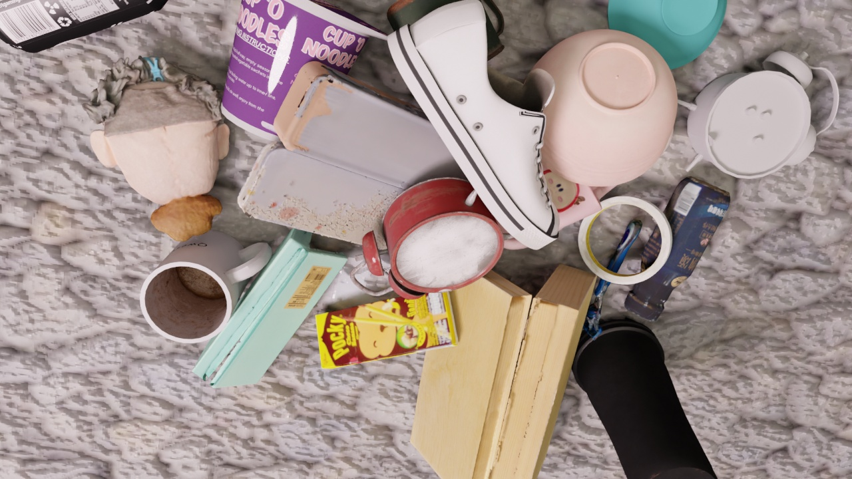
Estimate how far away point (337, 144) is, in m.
0.553
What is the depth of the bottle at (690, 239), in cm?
66.5
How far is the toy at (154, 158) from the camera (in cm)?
58.2
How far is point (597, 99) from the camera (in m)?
0.525
